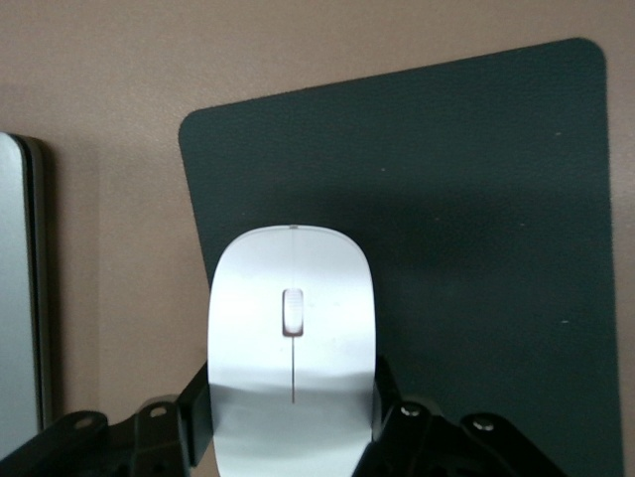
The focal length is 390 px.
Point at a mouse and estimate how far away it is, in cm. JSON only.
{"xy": [292, 332], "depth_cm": 12.7}
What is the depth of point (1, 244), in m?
0.155
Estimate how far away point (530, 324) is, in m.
0.155
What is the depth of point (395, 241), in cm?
15.3
